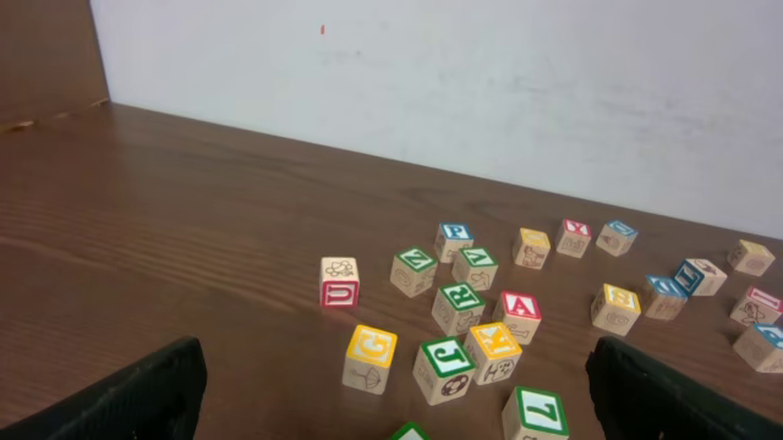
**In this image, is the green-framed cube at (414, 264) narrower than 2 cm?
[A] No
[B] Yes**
A

